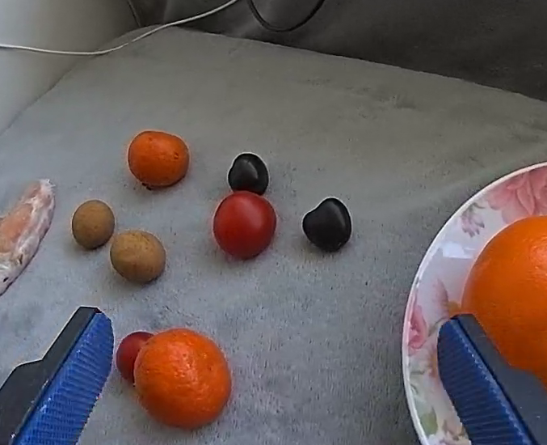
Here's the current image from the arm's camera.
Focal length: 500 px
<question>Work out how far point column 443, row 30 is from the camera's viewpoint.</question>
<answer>30.4 cm</answer>
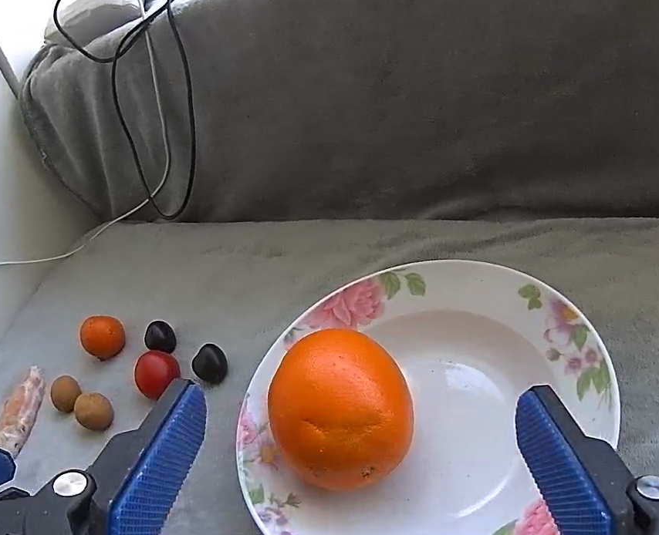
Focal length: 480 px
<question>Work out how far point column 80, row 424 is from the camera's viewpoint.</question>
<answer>30.1 cm</answer>
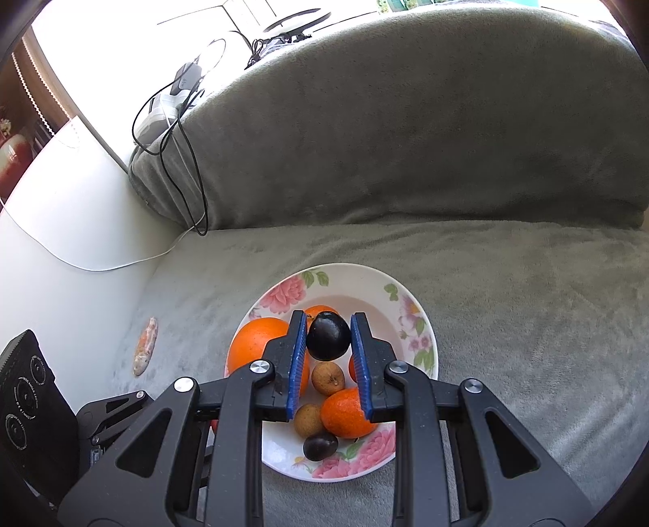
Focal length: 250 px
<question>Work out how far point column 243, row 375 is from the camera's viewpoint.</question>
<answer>7.3 cm</answer>
